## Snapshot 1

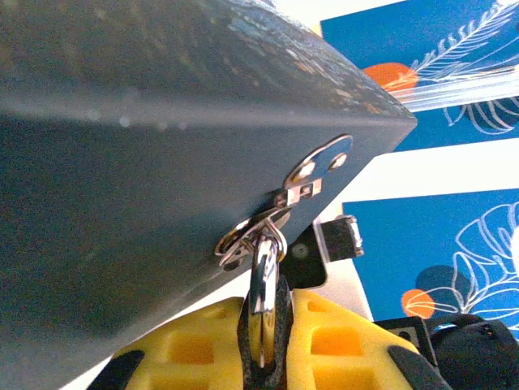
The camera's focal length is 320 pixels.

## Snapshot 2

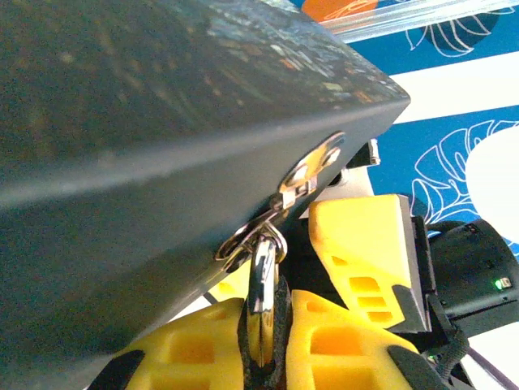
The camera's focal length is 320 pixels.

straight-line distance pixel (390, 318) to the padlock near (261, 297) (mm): 74
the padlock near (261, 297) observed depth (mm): 71
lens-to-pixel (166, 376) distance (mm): 58
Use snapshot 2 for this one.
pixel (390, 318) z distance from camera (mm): 120
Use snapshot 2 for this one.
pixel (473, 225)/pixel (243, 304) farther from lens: pixel (473, 225)
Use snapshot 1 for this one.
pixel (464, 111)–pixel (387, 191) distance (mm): 258
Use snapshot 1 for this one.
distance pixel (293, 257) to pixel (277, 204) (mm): 105
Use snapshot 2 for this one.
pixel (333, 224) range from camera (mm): 107
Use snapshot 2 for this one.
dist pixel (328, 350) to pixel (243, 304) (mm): 24
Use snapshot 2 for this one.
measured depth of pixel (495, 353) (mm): 591
